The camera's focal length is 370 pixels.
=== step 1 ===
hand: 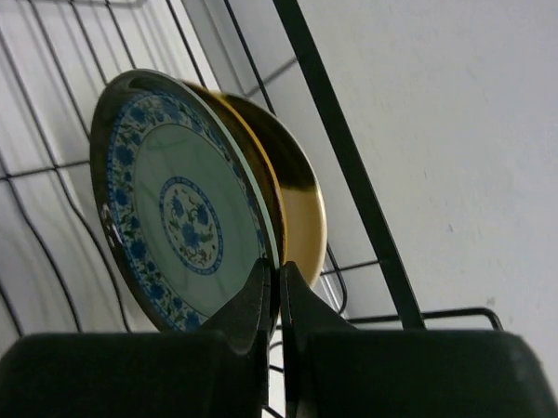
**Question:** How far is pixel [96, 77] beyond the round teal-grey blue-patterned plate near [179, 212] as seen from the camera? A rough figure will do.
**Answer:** Approximately 0.09 m.

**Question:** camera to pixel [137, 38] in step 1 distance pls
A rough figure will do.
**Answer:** About 0.31 m from the camera.

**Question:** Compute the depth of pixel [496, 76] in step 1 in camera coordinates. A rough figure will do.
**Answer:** Depth: 0.28 m.

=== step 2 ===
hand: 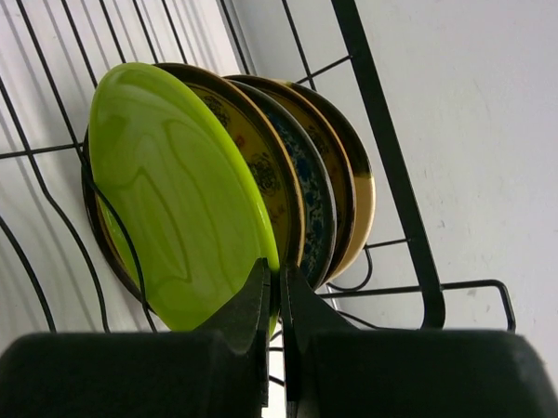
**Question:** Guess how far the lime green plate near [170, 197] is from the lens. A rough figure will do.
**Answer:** Roughly 0.18 m from the viewpoint.

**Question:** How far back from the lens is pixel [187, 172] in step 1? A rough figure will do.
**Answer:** Roughly 0.18 m.

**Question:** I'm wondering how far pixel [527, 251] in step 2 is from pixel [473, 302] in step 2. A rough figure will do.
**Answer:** I'd say 0.08 m.

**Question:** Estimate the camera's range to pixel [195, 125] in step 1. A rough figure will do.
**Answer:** The camera is 0.16 m from pixel [195, 125] in step 1.

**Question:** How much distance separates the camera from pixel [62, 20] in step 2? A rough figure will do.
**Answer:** Close to 0.25 m.

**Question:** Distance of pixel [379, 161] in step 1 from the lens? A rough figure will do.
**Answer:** It's roughly 0.36 m from the lens.

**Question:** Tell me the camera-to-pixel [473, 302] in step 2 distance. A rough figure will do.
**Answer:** 0.38 m, roughly.

